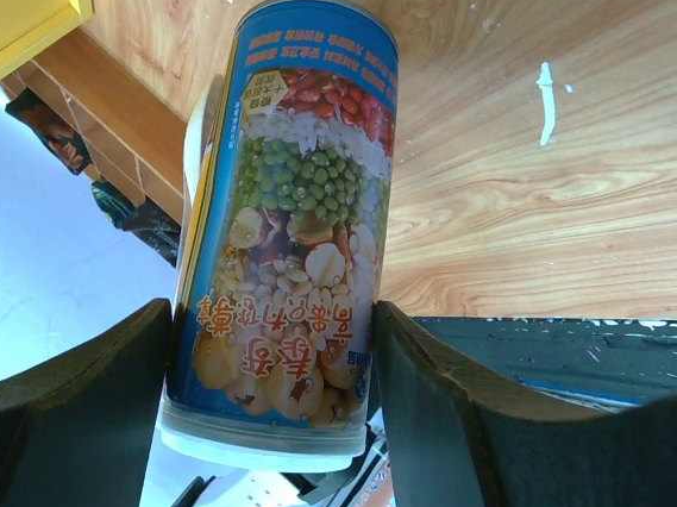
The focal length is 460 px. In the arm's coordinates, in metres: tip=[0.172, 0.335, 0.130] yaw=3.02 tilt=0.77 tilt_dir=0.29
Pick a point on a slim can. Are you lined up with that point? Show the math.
Slim can: pixel (268, 375)
Where the gripper would land if lowered straight down: (468, 106)
Gap right in the picture ≈ 0.015 m, ignoring height (the point only appears left of the landing spot because of the viewpoint)
Gap up in the picture ≈ 0.022 m, ignoring height (the point only appears below the landing spot because of the viewpoint)
Picture right, in the arm's axes = (cos(yaw), sin(yaw)) = (cos(3.02), sin(3.02)) = (-0.993, 0.121)
Picture up, in the arm's axes = (-sin(yaw), cos(yaw)) = (-0.121, -0.993)
Move = gap right × picture right + gap up × picture up = 0.015 × (-0.993, 0.121) + 0.022 × (-0.121, -0.993) = (-0.018, -0.020) m
New position = tip + move = (0.172, 0.335) + (-0.018, -0.020) = (0.154, 0.315) m
Length of the move = √((-0.018)² + (-0.020)²) = 0.027 m
Lined up (within 0.02 m)? 0.027 ≥ 0.02, so no
